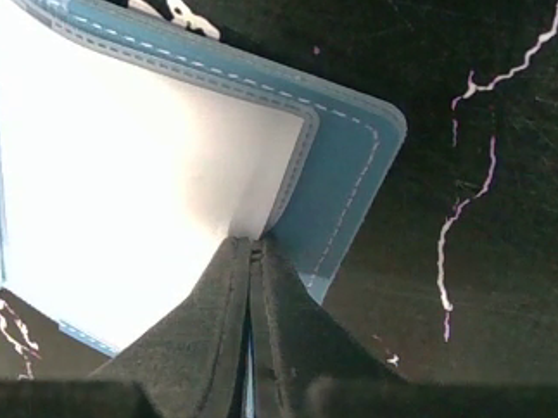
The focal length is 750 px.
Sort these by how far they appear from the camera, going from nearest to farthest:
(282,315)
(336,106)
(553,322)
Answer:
1. (282,315)
2. (336,106)
3. (553,322)

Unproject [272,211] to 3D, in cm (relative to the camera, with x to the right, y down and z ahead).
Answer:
(-0.1, 0.0, 14.1)

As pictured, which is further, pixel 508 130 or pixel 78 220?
pixel 78 220

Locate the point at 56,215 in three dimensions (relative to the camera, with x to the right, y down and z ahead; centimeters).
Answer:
(-4.9, 0.1, 16.4)

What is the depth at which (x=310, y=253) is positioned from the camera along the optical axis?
0.148m

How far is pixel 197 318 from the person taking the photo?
9.9 cm

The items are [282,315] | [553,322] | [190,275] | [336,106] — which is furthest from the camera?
[190,275]

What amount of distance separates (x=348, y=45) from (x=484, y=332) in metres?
0.068

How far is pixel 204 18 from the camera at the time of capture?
0.119 metres

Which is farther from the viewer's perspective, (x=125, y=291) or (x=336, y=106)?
(x=125, y=291)

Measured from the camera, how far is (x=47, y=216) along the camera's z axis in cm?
16.6

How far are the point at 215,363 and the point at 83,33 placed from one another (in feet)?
0.226

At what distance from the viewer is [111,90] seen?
0.437 ft

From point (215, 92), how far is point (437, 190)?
0.041 m

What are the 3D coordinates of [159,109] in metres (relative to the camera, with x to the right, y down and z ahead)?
(-0.021, -0.018, 0.132)

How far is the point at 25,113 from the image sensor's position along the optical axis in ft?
0.475

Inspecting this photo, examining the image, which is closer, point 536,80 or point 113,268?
point 536,80

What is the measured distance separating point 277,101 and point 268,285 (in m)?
0.031

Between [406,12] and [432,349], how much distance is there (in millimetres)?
80

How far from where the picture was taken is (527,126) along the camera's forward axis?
11.4 cm

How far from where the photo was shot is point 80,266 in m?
0.174

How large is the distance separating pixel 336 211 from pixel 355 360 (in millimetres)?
54

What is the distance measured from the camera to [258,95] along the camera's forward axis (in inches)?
4.89
